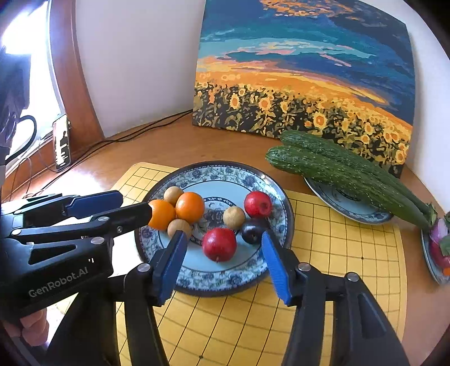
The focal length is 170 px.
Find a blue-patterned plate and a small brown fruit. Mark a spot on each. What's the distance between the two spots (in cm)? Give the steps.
Blue-patterned plate: at (224, 183), depth: about 22.7 cm
Small brown fruit: at (233, 215), depth: about 16.8 cm
Difference across the image: about 3.4 cm
Depth difference = 22.7 - 16.8 = 5.9 cm
Straight-line distance = sqrt(difference across the image^2 + depth difference^2) = sqrt(3.4^2 + 5.9^2) = 6.8 cm
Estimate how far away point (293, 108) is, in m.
0.279
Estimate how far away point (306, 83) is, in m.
0.248
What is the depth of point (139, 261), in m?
0.159
